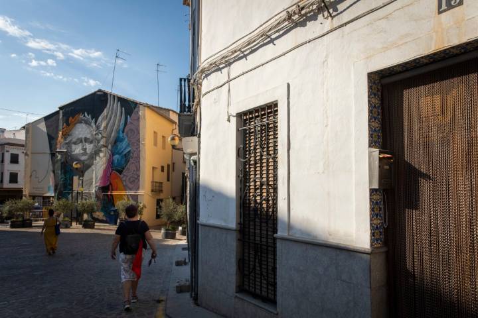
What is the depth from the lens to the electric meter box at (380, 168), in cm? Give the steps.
Edges: (380, 149), (380, 189)
Actual span across the view ~ 37.6 cm
Span in the image = 189 - 149 = 40 px
Focal length ~ 380 px
Depth = focal length * actual span / span in the image = 380 * 37.6 / 40 = 357.2 cm
